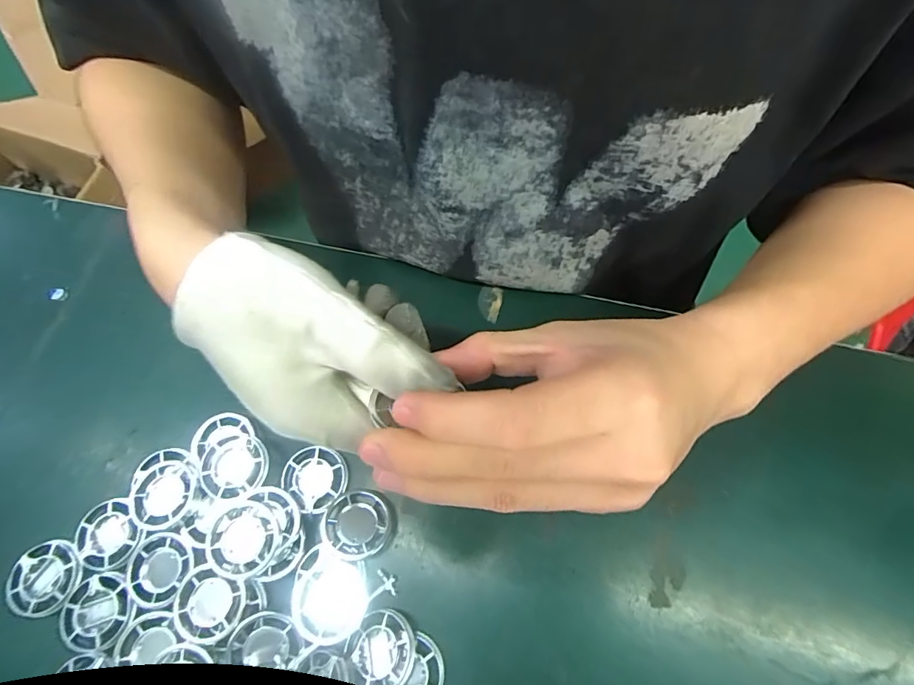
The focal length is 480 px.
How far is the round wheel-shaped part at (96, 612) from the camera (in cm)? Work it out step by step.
Endpoints: (96, 574), (96, 652)
Physical span ≈ 4.4 cm
Span in pixels = 652 - 574 = 78 px
Distance from the camera = focal length * physical span / span in pixels = 480 * 4.4 / 78 = 27.1 cm
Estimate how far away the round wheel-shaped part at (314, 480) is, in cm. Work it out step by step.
Endpoints: (293, 498), (339, 454)
Physical span ≈ 3.8 cm
Span in pixels = sqrt((339 - 293)^2 + (498 - 454)^2) = 64 px
Distance from the camera = focal length * physical span / span in pixels = 480 * 3.8 / 64 = 28.5 cm
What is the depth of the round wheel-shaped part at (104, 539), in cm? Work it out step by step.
Endpoints: (77, 551), (138, 526)
Physical span ≈ 3.9 cm
Span in pixels = sqrt((138 - 77)^2 + (551 - 526)^2) = 66 px
Distance from the camera = focal length * physical span / span in pixels = 480 * 3.9 / 66 = 28.4 cm
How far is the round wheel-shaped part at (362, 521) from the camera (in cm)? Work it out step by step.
Endpoints: (319, 525), (396, 525)
Physical span ≈ 4.4 cm
Span in pixels = 396 - 319 = 77 px
Distance from the camera = focal length * physical span / span in pixels = 480 * 4.4 / 77 = 27.4 cm
